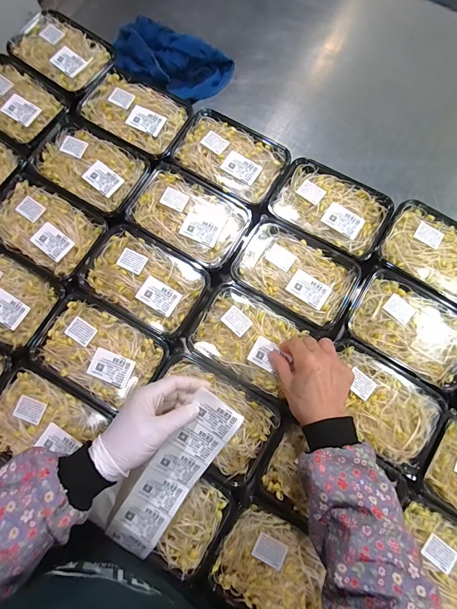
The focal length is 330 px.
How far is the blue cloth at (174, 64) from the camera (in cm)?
62.9
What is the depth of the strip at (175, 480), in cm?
40.2
